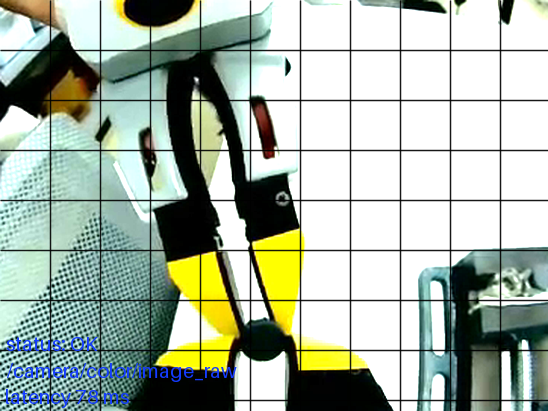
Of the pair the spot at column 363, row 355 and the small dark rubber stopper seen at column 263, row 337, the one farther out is the spot at column 363, row 355.
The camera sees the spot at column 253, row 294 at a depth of 0.23 meters.
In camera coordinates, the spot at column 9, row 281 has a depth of 0.15 meters.
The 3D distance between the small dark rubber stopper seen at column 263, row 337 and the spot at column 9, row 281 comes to 0.17 meters.
